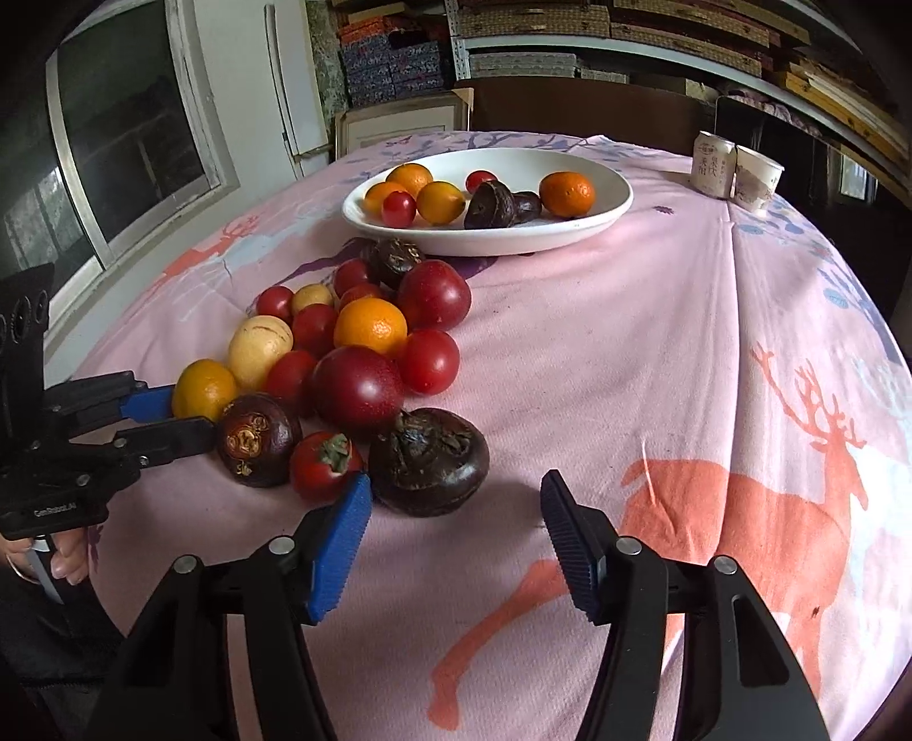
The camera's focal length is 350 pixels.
Please work out how wide the dark fruit at (429, 468) is. Answer: 43mm.
What distance is there between the dark fruit at (429, 468) and the bowl at (570, 240)? Answer: 179mm.
Need depth of the bowl at (570, 240) from the camera. Answer: 210mm.
Distance of the dark fruit at (429, 468) from the lens? Answer: 113mm.
